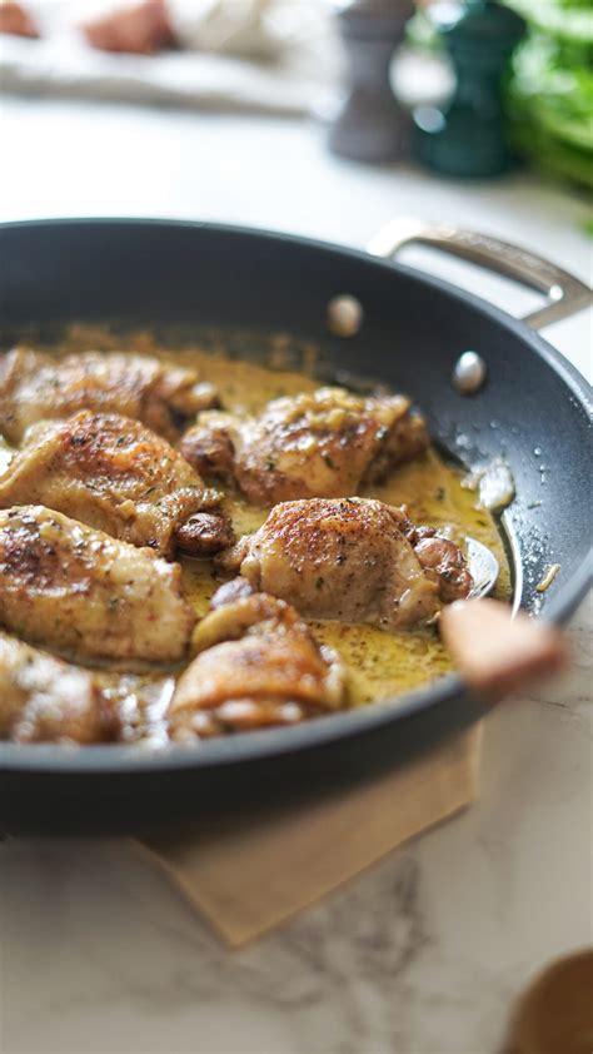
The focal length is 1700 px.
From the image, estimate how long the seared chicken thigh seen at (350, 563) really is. Around 110 mm long.
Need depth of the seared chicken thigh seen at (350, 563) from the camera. 782 mm.
